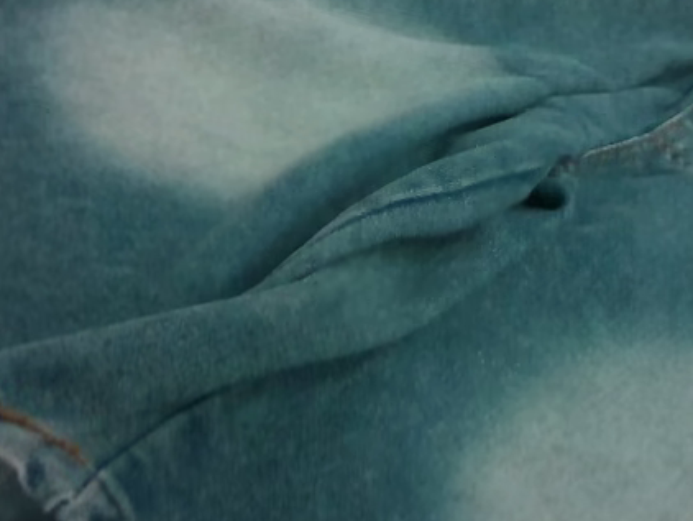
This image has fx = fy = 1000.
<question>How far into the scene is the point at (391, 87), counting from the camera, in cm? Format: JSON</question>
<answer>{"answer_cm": 36.7}</answer>
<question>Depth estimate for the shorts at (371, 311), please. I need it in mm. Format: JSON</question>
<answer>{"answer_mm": 275}</answer>
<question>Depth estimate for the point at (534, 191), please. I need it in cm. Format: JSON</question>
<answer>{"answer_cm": 33.1}</answer>
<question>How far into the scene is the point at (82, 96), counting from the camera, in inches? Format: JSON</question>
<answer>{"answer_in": 12.1}</answer>
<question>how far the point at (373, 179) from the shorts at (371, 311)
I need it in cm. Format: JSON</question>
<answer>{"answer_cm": 5.2}</answer>
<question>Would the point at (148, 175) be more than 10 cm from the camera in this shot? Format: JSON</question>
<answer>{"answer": true}</answer>
